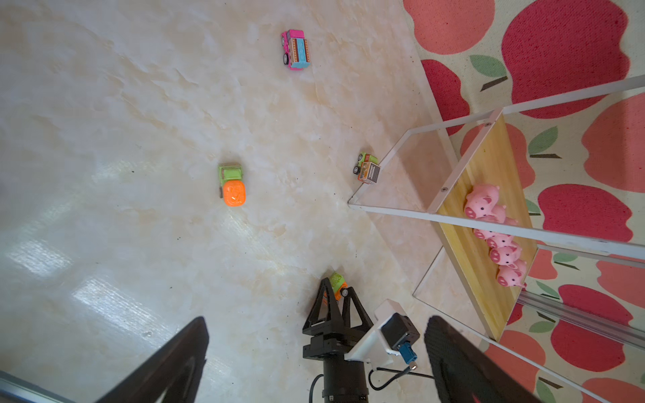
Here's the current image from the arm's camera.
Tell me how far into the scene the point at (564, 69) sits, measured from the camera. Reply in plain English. 35.7 centimetres, roughly.
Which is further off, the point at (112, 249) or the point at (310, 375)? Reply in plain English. Probably the point at (310, 375).
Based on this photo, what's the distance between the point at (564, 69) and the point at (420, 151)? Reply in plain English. It comes to 23.6 centimetres.
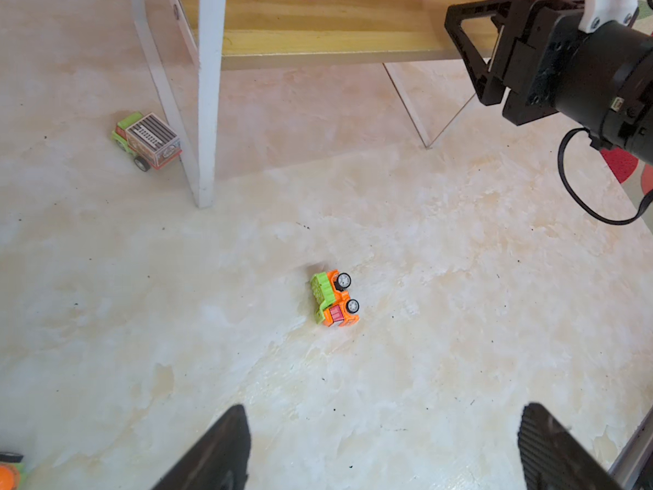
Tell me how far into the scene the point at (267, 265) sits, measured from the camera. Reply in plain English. 34.6 centimetres, roughly.
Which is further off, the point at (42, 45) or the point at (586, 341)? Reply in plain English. Probably the point at (586, 341).
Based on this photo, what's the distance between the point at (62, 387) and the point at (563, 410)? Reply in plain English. It comes to 44.9 centimetres.
